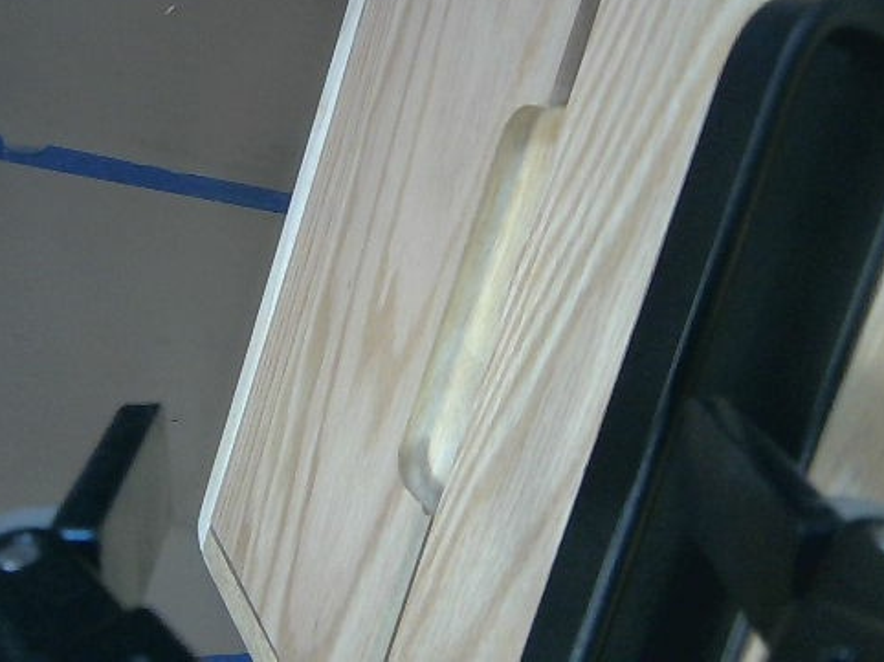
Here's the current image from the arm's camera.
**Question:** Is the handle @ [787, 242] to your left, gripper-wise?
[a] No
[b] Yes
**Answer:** [a]

